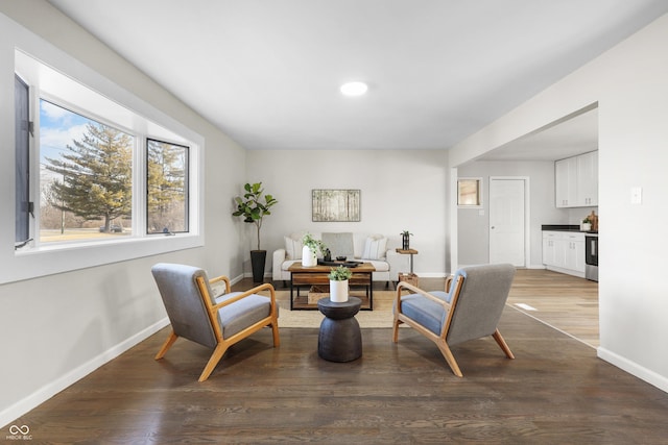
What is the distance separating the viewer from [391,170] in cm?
565

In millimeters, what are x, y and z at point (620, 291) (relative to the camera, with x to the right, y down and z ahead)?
(2191, 527, 2197)

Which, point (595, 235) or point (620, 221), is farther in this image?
point (595, 235)

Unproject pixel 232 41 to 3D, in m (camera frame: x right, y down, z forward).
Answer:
(-0.77, -1.37, 2.16)

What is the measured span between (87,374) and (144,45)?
99.5 inches

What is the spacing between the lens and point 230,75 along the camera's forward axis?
2699mm

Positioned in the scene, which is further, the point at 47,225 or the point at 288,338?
the point at 288,338

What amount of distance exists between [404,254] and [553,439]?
3682 mm

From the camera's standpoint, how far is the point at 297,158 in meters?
5.63

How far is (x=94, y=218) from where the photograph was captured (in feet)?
8.36

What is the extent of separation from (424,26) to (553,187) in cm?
607

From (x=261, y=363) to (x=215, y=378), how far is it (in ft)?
1.17

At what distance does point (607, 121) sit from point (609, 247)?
100 centimetres

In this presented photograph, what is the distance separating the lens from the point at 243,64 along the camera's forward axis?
8.18 feet

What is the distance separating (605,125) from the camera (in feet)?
7.54

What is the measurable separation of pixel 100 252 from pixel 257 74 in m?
2.01

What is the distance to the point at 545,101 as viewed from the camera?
2.96 m

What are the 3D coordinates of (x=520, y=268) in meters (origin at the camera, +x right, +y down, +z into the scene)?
(4.06, 1.00, 6.25)

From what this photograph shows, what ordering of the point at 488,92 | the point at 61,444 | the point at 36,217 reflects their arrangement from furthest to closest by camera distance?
the point at 488,92 > the point at 36,217 > the point at 61,444

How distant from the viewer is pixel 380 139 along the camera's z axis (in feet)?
15.9

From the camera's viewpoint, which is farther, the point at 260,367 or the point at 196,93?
the point at 196,93

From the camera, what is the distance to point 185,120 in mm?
3416

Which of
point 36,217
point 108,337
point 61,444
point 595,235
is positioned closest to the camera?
point 61,444
